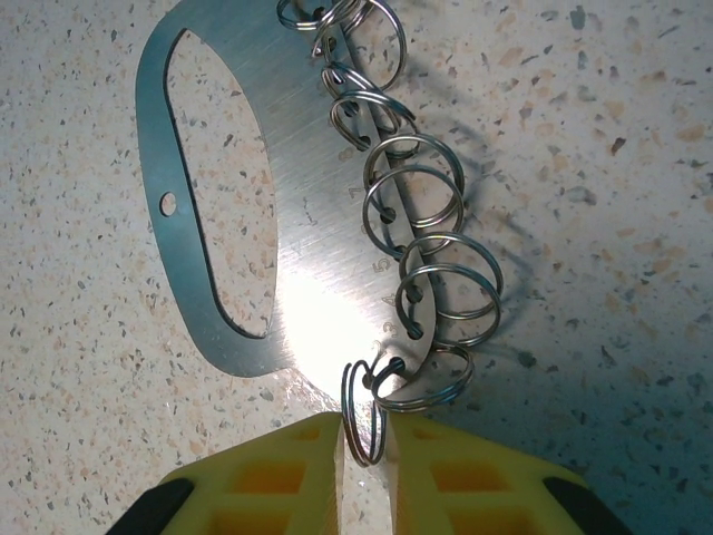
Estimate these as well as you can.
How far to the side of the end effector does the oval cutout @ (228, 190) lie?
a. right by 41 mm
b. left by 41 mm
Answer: b
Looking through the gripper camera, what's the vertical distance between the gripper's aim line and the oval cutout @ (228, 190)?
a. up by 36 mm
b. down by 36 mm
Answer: a
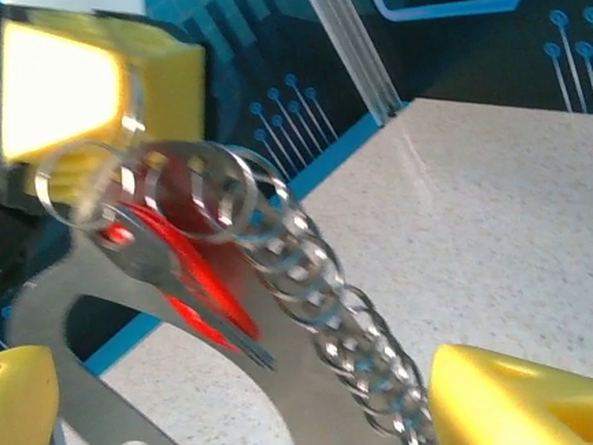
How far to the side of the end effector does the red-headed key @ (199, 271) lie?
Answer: Left by 9 mm.
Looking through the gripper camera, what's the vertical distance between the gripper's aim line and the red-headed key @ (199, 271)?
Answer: Up by 3 mm.
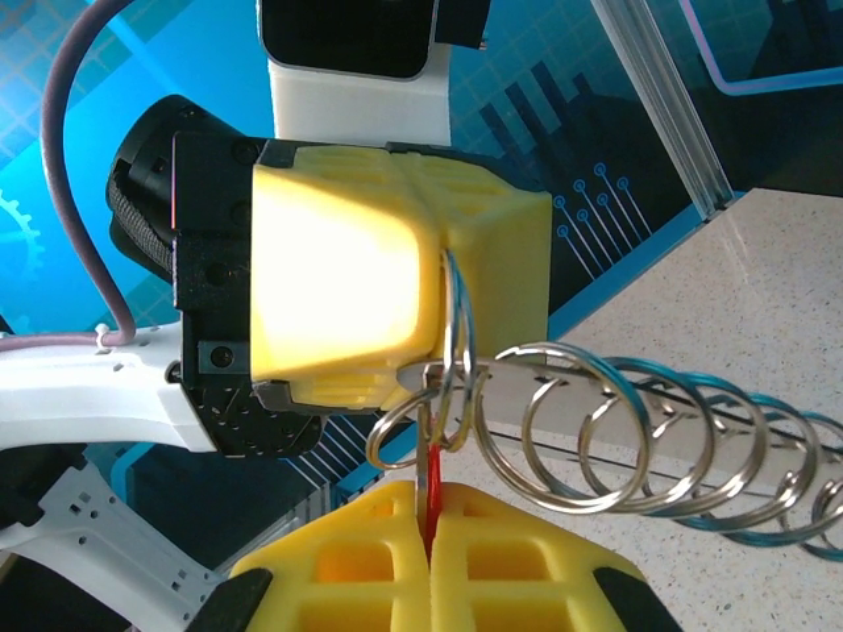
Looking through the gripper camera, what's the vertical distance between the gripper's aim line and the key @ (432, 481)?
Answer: Up by 11 mm.
